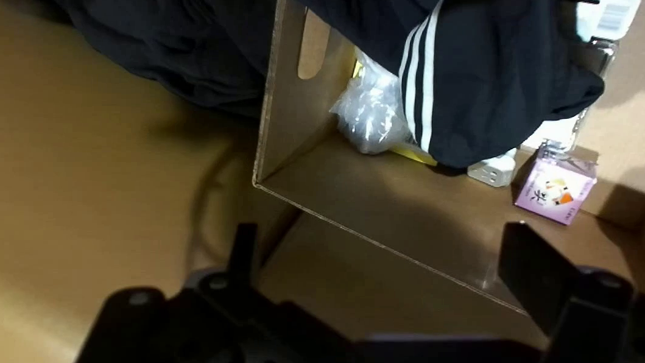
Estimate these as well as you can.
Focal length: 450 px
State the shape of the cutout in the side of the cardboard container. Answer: It is an elongated slot with rounded ends.
The box at (394, 211) — depth? Answer: approx. 47.0 cm
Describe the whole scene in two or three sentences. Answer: An open cardboard box holds a dark cloth with white stripes, a crumpled clear plastic item, a small pinkish-purple carton and a few other things. More dark fabric lies outside the box at the upper left, on a brown surface. Black gripper fingers reach in from the bottom of the view.
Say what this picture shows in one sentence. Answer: A black gripper is held near an open cardboard box containing striped dark fabric and several small items.
